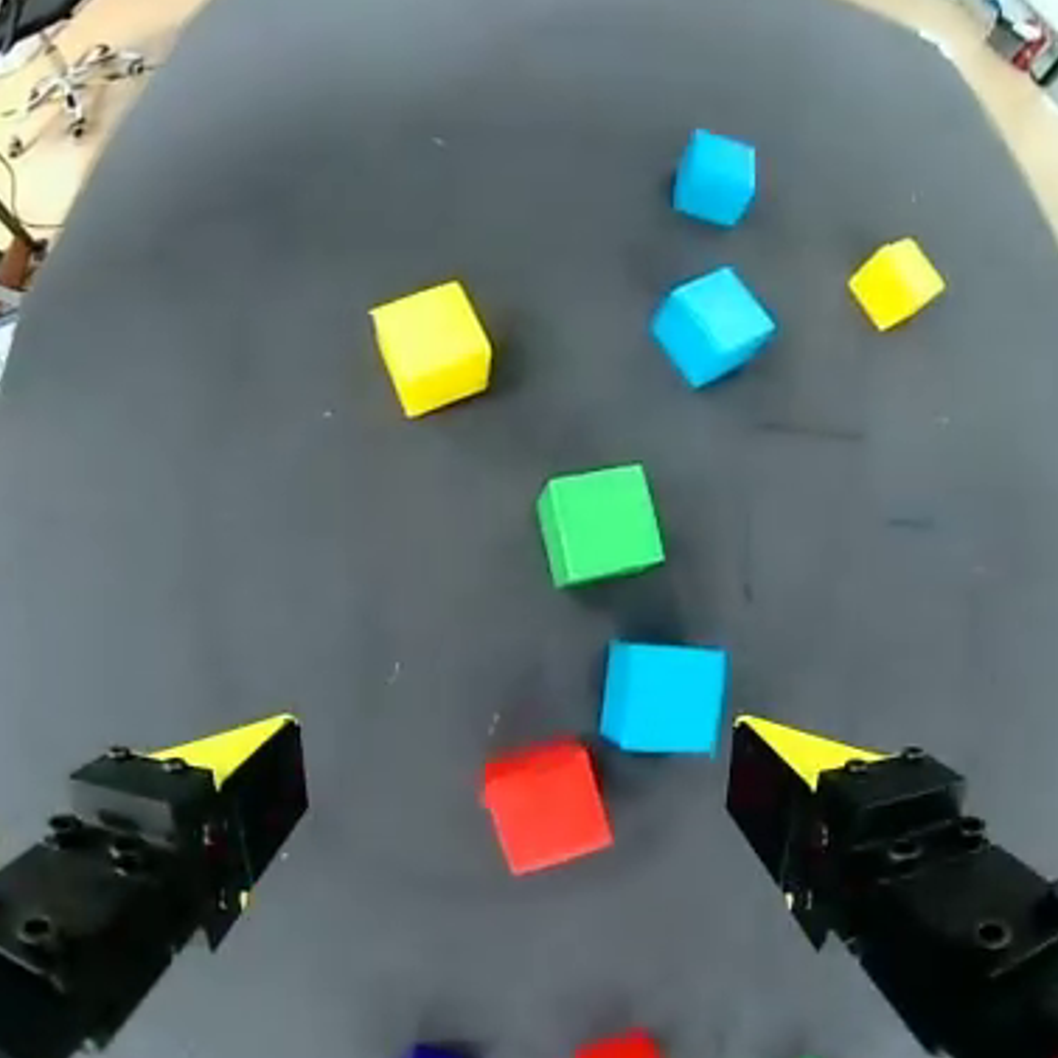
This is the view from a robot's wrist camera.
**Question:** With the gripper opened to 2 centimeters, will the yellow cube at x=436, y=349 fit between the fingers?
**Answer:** no

